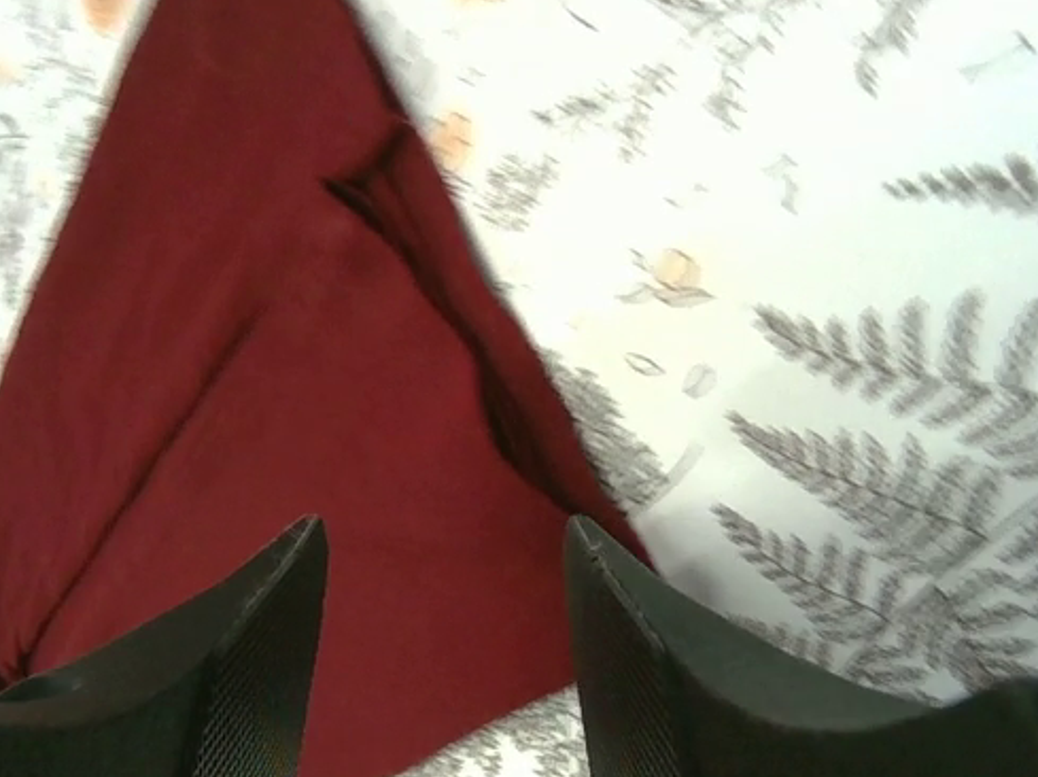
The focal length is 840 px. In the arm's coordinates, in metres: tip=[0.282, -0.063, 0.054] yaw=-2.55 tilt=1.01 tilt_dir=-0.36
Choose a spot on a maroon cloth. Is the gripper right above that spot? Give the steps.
Maroon cloth: at (268, 338)
Spot straight below the gripper: (572, 503)
Error right in the image ≈ -0.101 m
Error up in the image ≈ 0.034 m
Image right, in the arm's axes = (cos(yaw), sin(yaw)) = (cos(-2.55), sin(-2.55)) = (-0.830, -0.558)
Image up, in the arm's axes = (-sin(yaw), cos(yaw)) = (0.558, -0.830)
Move = error right × image right + error up × image up = -0.101 × (-0.830, -0.558) + 0.034 × (0.558, -0.830) = (0.103, 0.028) m
Goal = tip + move = (0.282, -0.063) + (0.103, 0.028) = (0.385, -0.035) m
Distance to move = √(0.103² + 0.028²) = 0.107 m
Lined up (within 0.02 m)? 0.107 ≥ 0.02, so no
